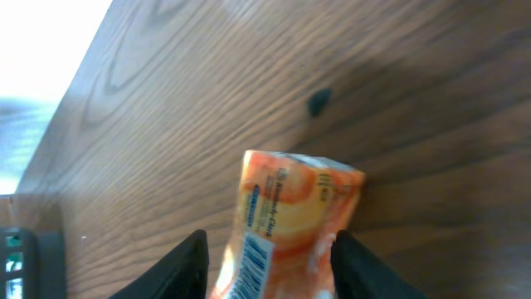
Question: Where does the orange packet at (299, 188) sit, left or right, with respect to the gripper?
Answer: right

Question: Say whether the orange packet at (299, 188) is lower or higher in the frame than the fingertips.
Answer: higher

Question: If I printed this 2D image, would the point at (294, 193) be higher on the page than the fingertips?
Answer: yes

